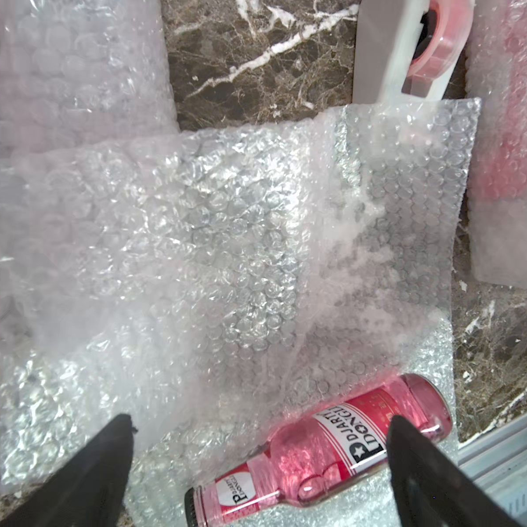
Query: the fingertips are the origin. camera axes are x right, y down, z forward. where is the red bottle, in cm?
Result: [4.8, 6.8, 10.7]
